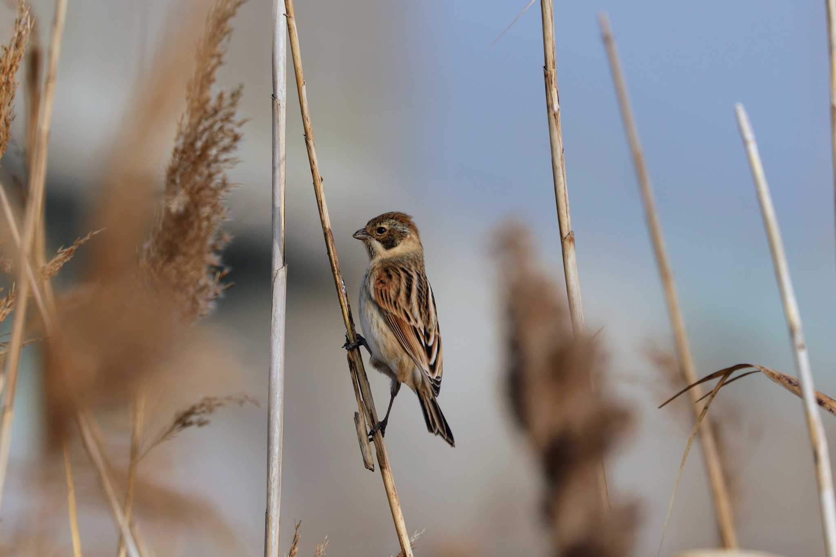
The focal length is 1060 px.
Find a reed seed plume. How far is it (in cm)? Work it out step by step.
Position in the image: (198, 416)
Edges: (140, 457), (248, 395)
Size in the image = √((248 − 140)² + (457 − 395)²) = 125 px
True size ≈ 6.6 cm
Depth = focal length × true size ÷ size in the image = 1060 × 6.6 ÷ 125 = 56.0 cm
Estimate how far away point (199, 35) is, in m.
0.509
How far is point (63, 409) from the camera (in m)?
0.499
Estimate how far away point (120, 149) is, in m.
0.495
